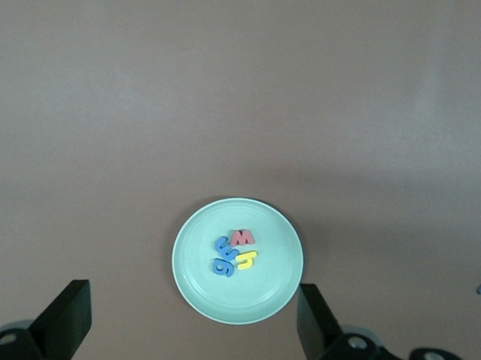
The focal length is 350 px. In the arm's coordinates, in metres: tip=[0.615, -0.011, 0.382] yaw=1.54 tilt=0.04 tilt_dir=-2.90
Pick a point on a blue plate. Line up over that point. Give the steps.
Blue plate: at (245, 297)
Going straight down, the gripper lands at: (213, 194)
Gap right in the picture ≈ 0.049 m
Gap up in the picture ≈ -0.167 m
Picture right, in the arm's axes = (cos(yaw), sin(yaw)) = (cos(1.54), sin(1.54)) = (0.031, 1.000)
Picture up, in the arm's axes = (-sin(yaw), cos(yaw)) = (-1.000, 0.031)
Move = gap right * picture right + gap up * picture up = 0.049 * (0.031, 1.000) + (-0.167) * (-1.000, 0.031) = (0.169, 0.044) m
New position = tip + move = (0.615, -0.011) + (0.169, 0.044) = (0.784, 0.033) m
Length of the move = sqrt(0.169^2 + 0.044^2) = 0.175 m
Lined up before moving (within 0.02 m)? 0.175 >= 0.02, so no
